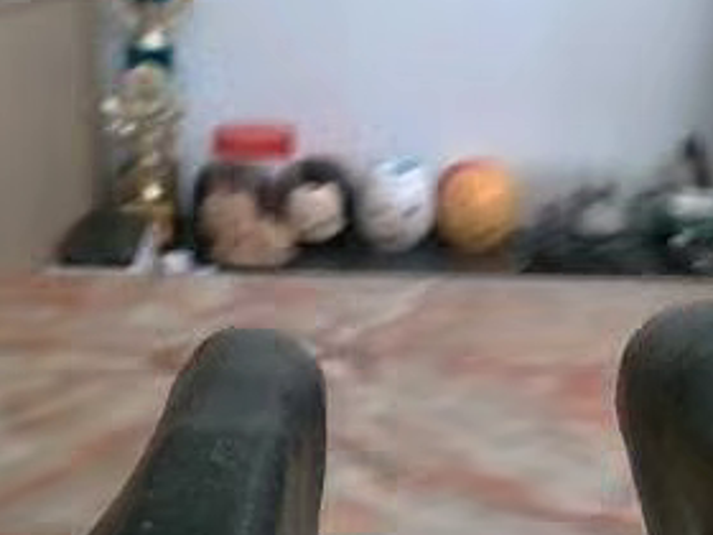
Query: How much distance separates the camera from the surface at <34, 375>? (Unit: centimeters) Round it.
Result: Close to 55 centimeters.
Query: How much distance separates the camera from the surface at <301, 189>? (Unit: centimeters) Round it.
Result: Close to 130 centimeters.
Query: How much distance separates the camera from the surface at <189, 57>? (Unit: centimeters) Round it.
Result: Close to 135 centimeters.
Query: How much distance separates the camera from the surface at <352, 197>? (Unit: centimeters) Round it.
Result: Close to 136 centimeters.
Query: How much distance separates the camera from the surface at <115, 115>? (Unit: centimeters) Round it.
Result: Close to 127 centimeters.
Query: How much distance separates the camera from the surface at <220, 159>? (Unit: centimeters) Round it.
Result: Close to 123 centimeters.
